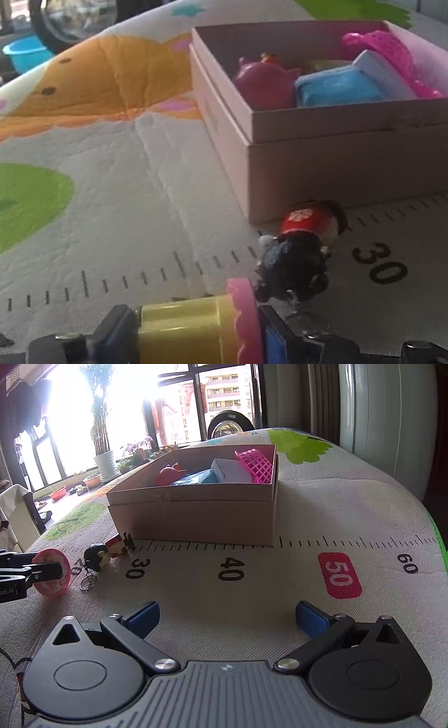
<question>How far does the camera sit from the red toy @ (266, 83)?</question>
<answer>31.4 cm.</answer>
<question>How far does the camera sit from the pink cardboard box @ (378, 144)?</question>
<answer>24.9 cm.</answer>
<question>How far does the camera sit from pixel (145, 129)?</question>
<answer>36.9 cm.</answer>
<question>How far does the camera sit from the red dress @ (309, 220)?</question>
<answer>22.3 cm.</answer>
